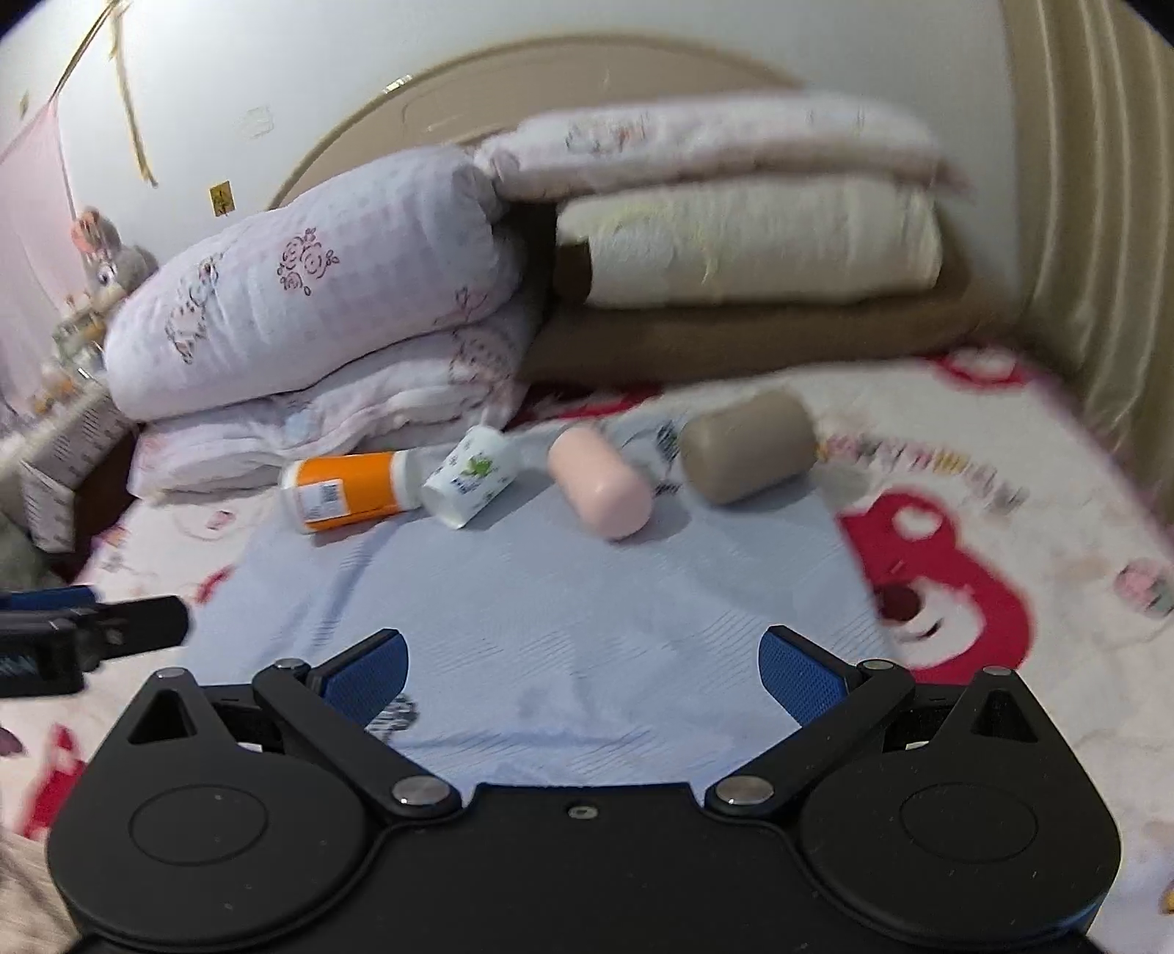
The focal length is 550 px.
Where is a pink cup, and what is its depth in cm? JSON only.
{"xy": [602, 492], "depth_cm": 42.8}
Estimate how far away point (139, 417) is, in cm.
61.1
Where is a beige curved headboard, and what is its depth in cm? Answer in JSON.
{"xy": [588, 81], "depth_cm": 77.4}
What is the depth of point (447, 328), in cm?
61.4
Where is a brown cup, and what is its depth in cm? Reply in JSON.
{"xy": [749, 446], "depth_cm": 42.1}
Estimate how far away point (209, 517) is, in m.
0.650
